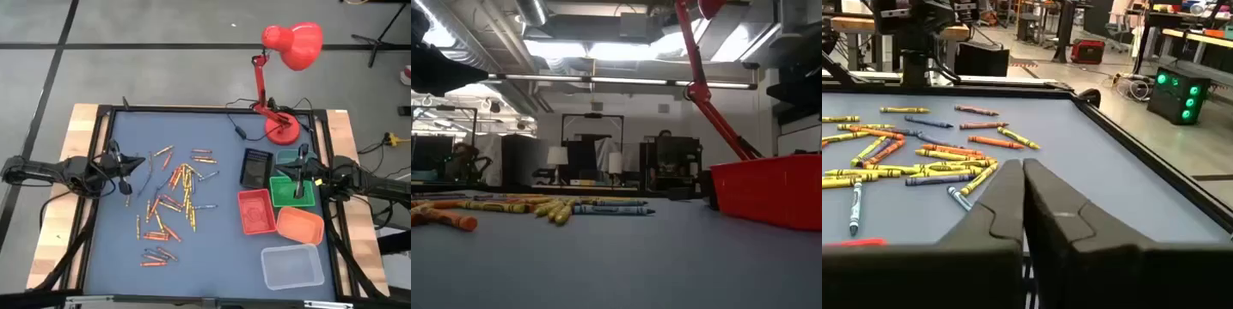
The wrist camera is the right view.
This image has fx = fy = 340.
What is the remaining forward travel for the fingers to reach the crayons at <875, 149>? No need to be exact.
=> Around 33cm
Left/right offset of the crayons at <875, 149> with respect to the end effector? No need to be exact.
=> 17cm to the left
